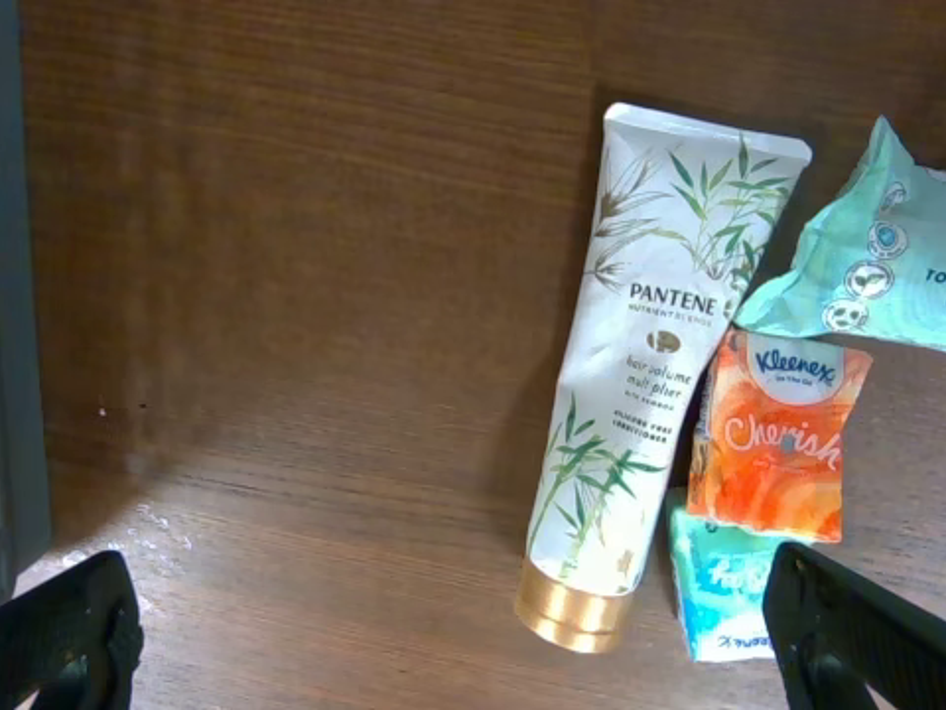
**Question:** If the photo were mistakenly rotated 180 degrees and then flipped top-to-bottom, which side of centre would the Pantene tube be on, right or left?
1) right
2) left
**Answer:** 2)

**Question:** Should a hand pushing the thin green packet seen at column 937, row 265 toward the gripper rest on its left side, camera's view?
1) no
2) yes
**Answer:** 1)

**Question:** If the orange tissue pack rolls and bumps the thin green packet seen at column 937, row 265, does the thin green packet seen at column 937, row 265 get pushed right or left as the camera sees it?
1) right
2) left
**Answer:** 1)

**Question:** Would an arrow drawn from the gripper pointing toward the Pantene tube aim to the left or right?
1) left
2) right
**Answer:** 2)

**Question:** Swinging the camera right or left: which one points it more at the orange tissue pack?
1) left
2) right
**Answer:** 2)

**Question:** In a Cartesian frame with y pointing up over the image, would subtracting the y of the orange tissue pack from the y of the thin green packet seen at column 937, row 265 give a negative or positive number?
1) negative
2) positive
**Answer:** 2)

